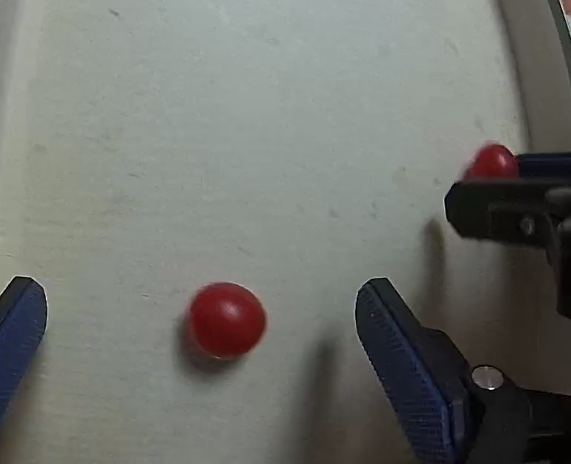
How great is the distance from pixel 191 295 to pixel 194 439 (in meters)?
0.047

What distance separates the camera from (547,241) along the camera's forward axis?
0.101 m

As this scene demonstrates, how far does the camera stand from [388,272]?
151mm

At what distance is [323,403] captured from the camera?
0.143m

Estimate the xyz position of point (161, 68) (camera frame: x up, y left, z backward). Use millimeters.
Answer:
(53, 40, -137)

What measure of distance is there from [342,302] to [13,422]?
0.371 ft

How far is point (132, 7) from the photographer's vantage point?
136mm

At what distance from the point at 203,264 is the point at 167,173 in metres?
0.030

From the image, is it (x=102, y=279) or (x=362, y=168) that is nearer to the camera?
(x=102, y=279)

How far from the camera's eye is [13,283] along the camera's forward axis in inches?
3.94

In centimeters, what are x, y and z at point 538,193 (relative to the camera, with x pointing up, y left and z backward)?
(0.7, -6.9, -11.0)

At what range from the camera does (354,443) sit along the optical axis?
14.6 centimetres

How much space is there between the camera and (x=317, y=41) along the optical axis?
15.0 centimetres

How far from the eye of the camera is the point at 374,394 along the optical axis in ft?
0.485

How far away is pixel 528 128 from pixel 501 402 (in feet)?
0.445

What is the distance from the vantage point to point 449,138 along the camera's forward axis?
160 millimetres

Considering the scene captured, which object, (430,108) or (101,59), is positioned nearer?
(101,59)

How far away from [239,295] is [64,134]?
0.073 m

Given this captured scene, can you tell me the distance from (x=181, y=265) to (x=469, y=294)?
103mm

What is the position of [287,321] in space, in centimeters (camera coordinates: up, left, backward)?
(-2.8, -0.1, -14.2)

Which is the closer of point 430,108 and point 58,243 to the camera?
point 58,243
